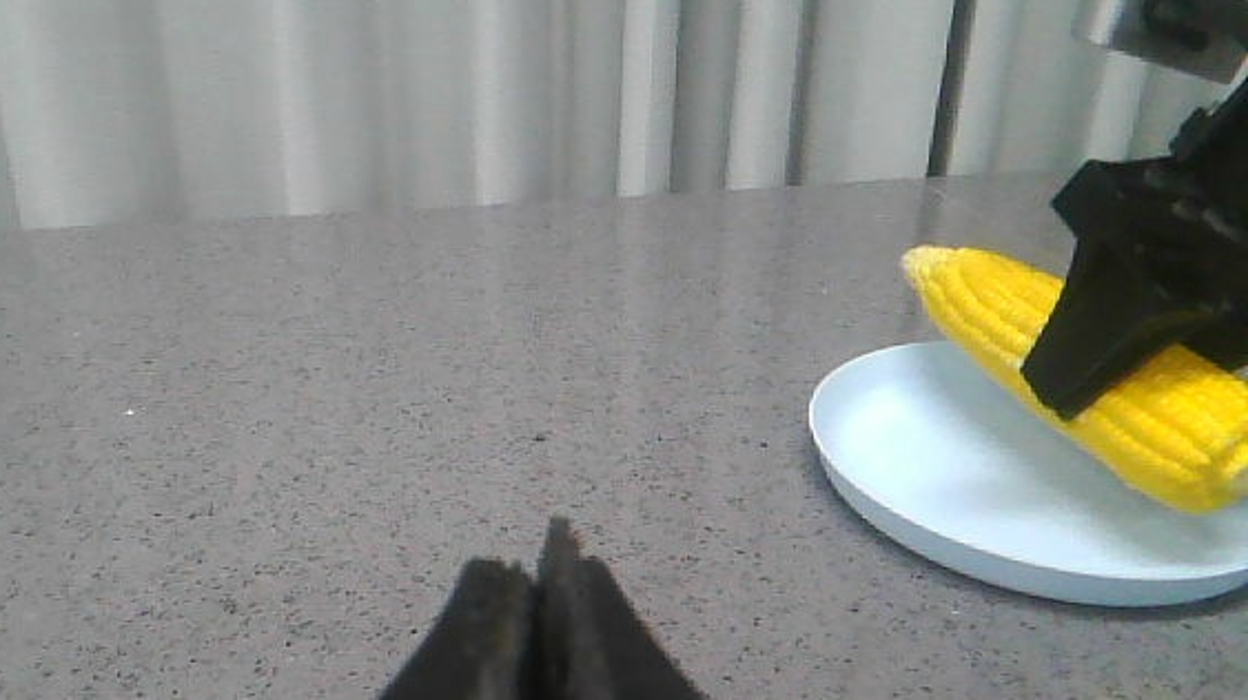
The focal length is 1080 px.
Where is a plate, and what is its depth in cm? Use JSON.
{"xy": [934, 455], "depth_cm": 45.7}
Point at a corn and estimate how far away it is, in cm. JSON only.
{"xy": [1167, 428], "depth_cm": 37.3}
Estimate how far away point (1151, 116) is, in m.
0.869
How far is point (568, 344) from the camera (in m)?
0.560
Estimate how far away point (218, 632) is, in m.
0.363
